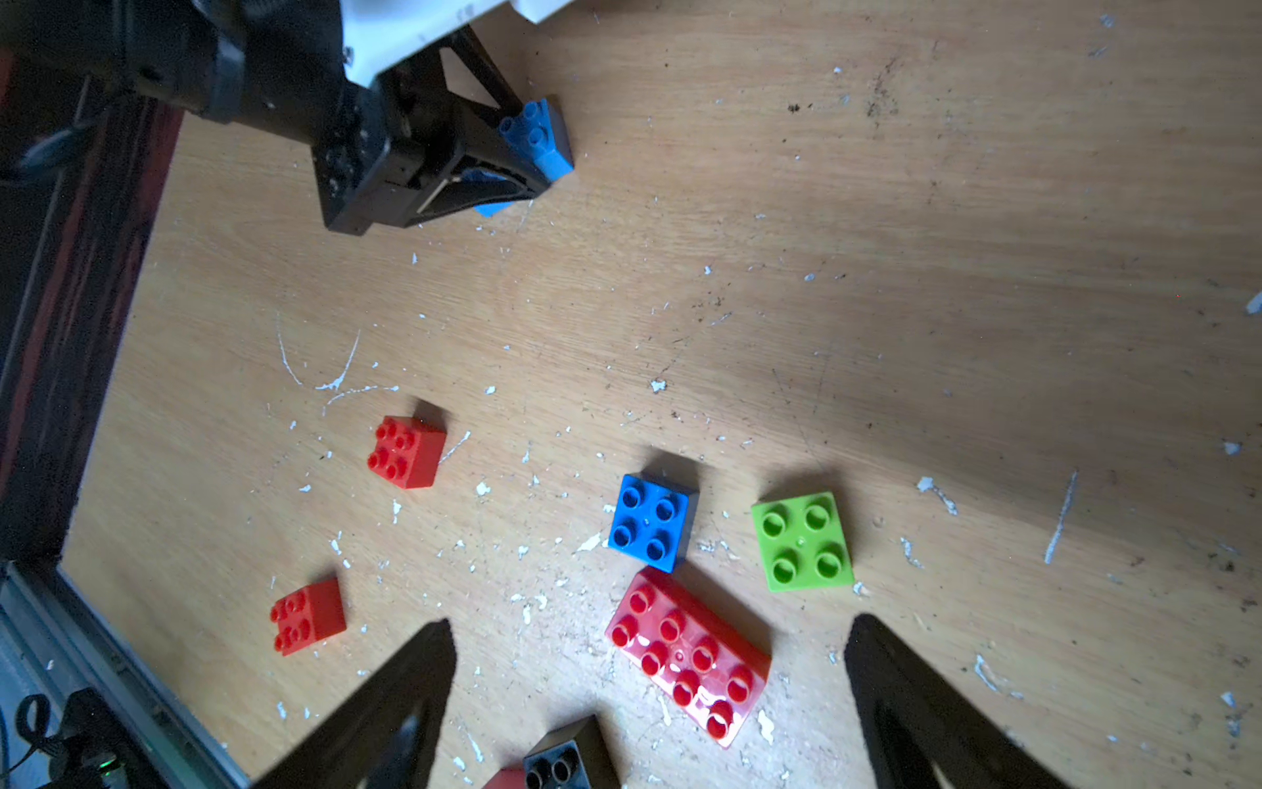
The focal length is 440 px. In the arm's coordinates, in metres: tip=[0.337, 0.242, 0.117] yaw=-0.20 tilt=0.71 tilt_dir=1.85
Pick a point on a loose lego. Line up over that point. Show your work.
Loose lego: at (653, 522)
Spot straight below the gripper: (730, 551)
Offset right in the picture ≈ -0.029 m
Offset up in the picture ≈ 0.012 m
Picture right, in the arm's axes = (cos(yaw), sin(yaw)) = (cos(-0.20), sin(-0.20)) = (0.980, -0.199)
Picture up, in the arm's axes = (-sin(yaw), cos(yaw)) = (0.199, 0.980)
Move = offset right * picture right + offset up * picture up = -0.029 * (0.980, -0.199) + 0.012 * (0.199, 0.980) = (-0.026, 0.018) m
New position = tip + move = (0.337, 0.242) + (-0.026, 0.018) = (0.311, 0.260) m
Length of the move = sqrt((-0.026)^2 + 0.018^2) = 0.032 m
Already lined up (within 0.02 m)? 0.032 >= 0.02, so no
